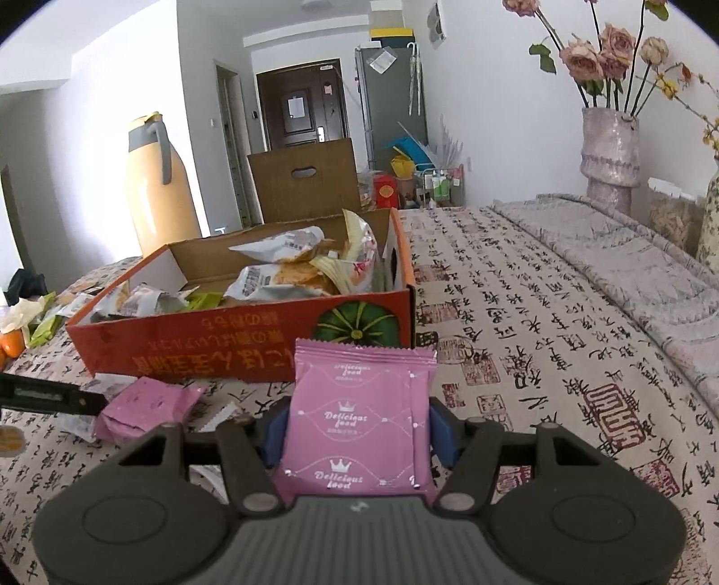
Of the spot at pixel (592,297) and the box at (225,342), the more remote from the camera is the spot at pixel (592,297).
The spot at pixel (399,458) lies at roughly 10.8 cm from the camera.
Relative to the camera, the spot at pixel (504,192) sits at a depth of 130.5 cm.
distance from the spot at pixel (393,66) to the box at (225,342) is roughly 309.9 cm
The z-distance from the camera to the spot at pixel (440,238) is 49.5 cm.
